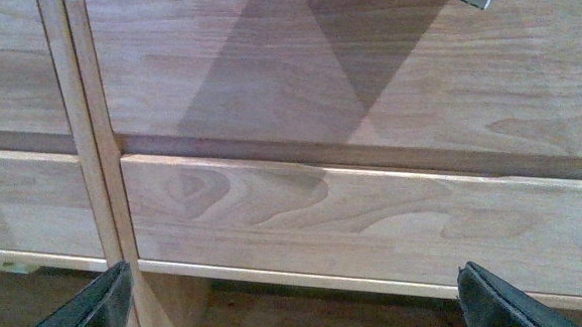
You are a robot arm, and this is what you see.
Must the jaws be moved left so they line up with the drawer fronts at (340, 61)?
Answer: no
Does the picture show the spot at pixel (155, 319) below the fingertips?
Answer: yes
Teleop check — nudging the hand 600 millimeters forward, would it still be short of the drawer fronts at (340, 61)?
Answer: no
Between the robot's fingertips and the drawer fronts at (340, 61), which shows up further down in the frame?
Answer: the robot's fingertips
